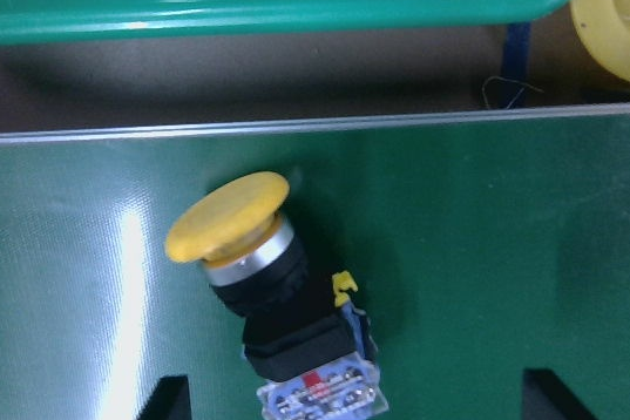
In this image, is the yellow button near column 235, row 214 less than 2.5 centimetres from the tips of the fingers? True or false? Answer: false
